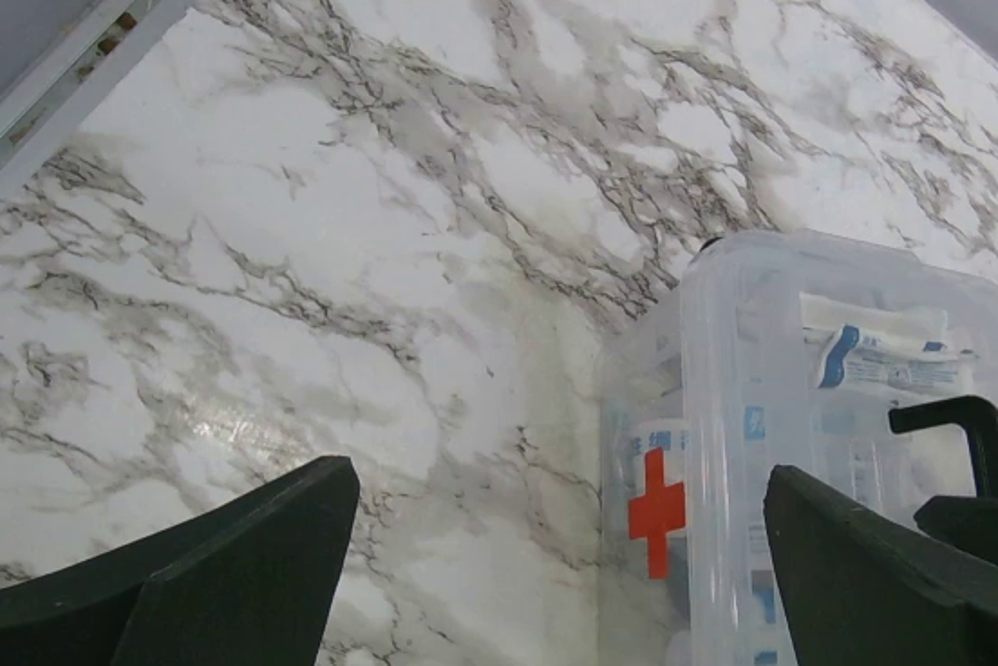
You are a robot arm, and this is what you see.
Input: Along the direction of approach, how far does the red cross lie ahead of the tips? (in centimetres) Digits only.
Output: 7.9
Input: Measure the sideways offset of the metal rail from the jaws. (in centimetres)
Output: left by 23.8
Input: If the end effector travels 66cm straight along where it's pointed, does it stop short of the metal rail? True or false?
Output: False
Input: Should the jaws be shifted right to match up with the kit? True or false?
Output: True
